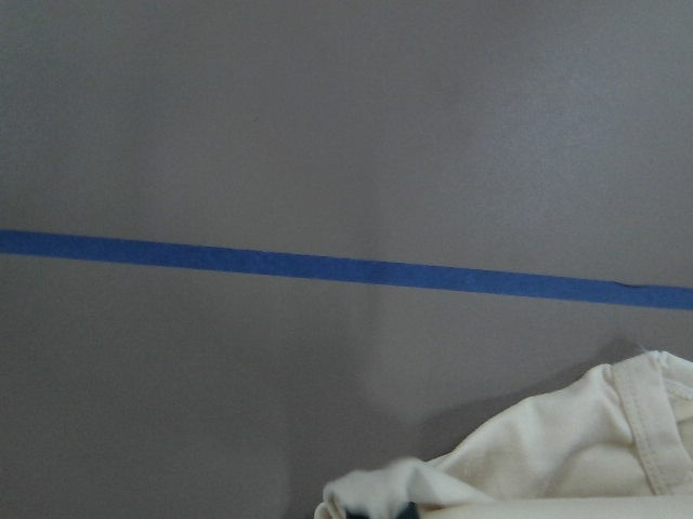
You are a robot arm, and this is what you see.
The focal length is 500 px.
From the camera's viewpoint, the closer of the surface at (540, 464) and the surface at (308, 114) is the surface at (540, 464).
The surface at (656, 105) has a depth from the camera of 238 mm.
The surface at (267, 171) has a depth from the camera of 221 mm.
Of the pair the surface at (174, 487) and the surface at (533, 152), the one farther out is the surface at (533, 152).
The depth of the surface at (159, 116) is 224 mm.
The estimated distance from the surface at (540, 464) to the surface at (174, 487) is 141 mm.
